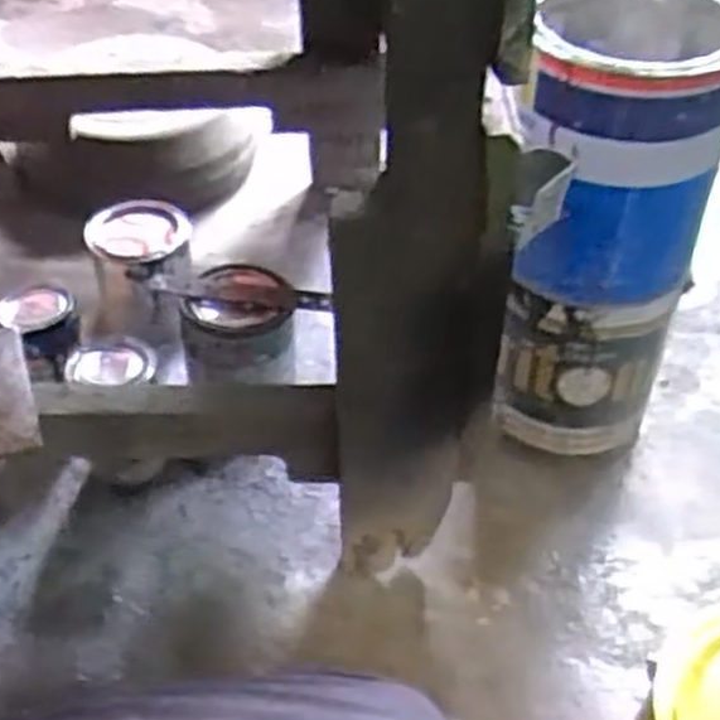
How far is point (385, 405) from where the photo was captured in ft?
2.322

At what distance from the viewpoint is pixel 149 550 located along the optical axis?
85.9 centimetres

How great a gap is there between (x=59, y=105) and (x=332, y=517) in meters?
0.545

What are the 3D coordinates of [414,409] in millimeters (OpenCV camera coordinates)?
(37, 34, 708)

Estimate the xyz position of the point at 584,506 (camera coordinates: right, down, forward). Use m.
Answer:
(0.196, 0.128, 0.899)

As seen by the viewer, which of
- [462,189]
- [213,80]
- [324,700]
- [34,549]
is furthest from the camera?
[213,80]

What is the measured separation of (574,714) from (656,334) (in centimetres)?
30.6

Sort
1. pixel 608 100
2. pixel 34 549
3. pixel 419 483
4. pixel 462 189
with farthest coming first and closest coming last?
1. pixel 34 549
2. pixel 419 483
3. pixel 608 100
4. pixel 462 189

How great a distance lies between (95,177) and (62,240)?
0.088m

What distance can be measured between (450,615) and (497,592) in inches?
1.83

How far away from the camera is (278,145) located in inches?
46.11

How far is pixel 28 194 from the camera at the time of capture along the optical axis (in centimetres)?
118.0

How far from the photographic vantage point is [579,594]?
0.842m

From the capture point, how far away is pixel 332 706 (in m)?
0.505

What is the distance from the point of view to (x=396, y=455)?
0.760m

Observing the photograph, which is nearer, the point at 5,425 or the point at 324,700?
the point at 324,700

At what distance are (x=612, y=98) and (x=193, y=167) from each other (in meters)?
0.621

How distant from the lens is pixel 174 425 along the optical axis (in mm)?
744

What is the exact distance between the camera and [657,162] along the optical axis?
71.0 cm

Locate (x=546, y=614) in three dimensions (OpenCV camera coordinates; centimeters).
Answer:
(15.0, 20.5, 82.7)

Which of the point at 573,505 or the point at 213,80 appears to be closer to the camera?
the point at 573,505

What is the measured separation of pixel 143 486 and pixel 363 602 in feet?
0.722

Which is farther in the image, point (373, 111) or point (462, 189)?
point (373, 111)
